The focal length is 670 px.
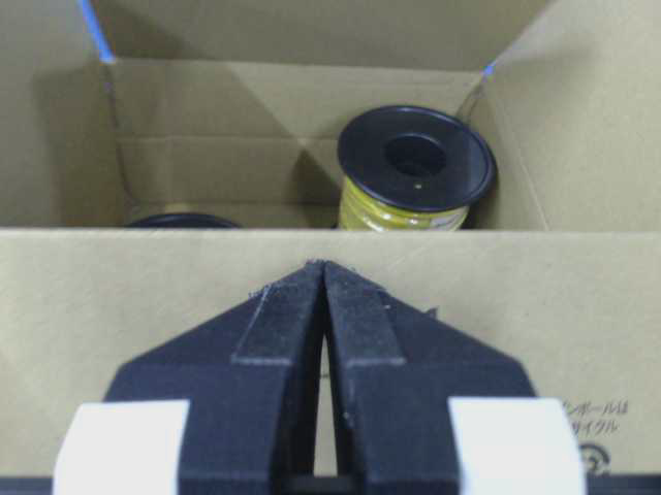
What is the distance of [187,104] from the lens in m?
0.39

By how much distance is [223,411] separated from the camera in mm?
80

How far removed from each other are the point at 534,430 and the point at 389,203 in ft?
0.83

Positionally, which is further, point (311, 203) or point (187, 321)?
point (311, 203)

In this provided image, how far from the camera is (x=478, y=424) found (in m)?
0.08

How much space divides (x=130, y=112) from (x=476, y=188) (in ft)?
0.67

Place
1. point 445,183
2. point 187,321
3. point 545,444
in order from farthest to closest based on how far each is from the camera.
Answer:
point 445,183 > point 187,321 > point 545,444

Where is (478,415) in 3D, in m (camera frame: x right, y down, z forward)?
(0.018, 0.019, 0.081)

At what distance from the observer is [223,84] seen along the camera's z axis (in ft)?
1.27

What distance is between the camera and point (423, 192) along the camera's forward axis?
13.23 inches

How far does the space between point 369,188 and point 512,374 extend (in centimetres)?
25.1

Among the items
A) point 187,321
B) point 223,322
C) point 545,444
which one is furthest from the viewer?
point 187,321

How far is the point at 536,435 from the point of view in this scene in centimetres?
7.9

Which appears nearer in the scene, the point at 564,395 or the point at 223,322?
the point at 223,322

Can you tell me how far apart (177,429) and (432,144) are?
0.31 m

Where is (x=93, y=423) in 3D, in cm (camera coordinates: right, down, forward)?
(-2.8, 2.0, 8.0)

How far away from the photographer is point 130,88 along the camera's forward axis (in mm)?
384

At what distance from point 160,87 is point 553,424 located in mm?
349

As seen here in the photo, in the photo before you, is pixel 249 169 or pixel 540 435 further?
pixel 249 169

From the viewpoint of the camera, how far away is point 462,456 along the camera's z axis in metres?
0.08

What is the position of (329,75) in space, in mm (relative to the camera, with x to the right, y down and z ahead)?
(2, -105, 387)

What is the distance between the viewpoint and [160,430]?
0.08 m

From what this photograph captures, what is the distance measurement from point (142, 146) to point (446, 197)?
0.19 metres
